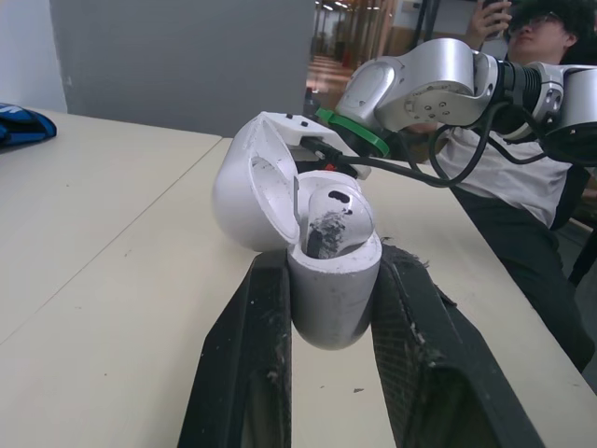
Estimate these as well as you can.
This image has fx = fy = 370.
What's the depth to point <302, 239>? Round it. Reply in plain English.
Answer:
The camera depth at point <302, 239> is 8 centimeters.
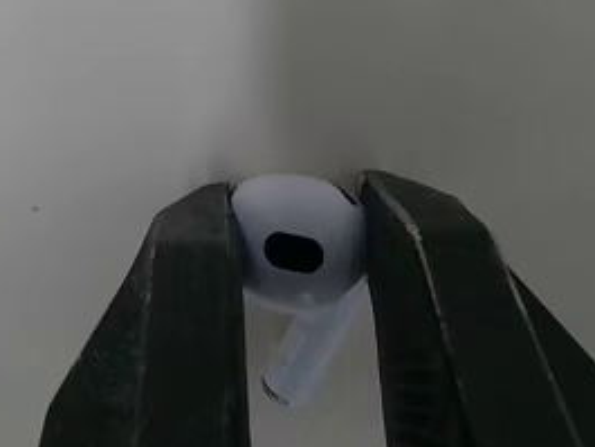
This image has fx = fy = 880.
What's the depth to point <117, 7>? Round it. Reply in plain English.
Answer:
The camera depth at point <117, 7> is 9 centimeters.
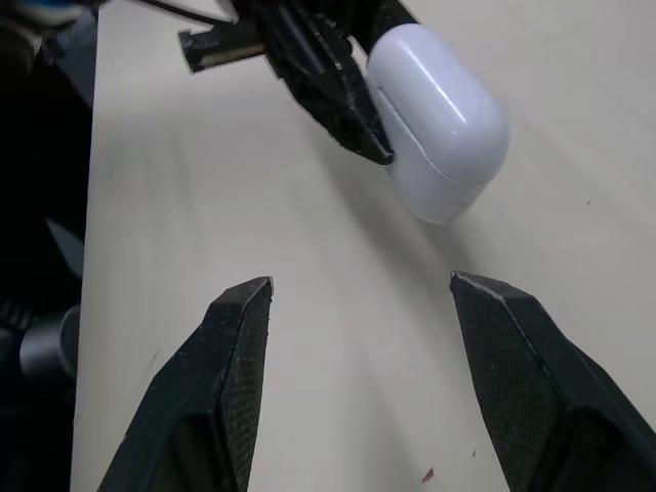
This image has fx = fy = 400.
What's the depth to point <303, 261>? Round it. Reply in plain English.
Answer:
The camera depth at point <303, 261> is 23 centimeters.
